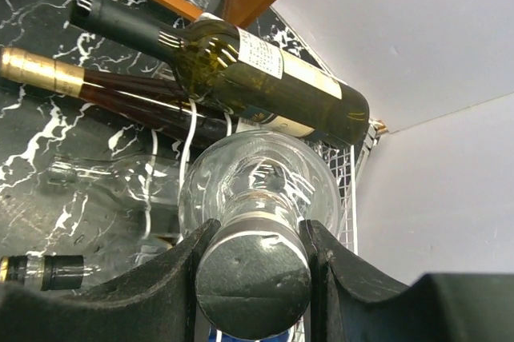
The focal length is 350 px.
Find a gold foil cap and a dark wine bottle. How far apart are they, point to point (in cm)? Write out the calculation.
Gold foil cap: pixel (33, 69), depth ≈ 30.5 cm
Dark wine bottle: pixel (240, 76), depth ≈ 29.2 cm
Gap across the image ≈ 18.6 cm
Depth gap = 30.5 - 29.2 = 1.3 cm
Distance = √(gap across the image² + depth gap²) = √(18.6² + 1.3²) = 18.6 cm
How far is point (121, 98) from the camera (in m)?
0.35
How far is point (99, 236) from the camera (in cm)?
35.4
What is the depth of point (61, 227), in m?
0.33
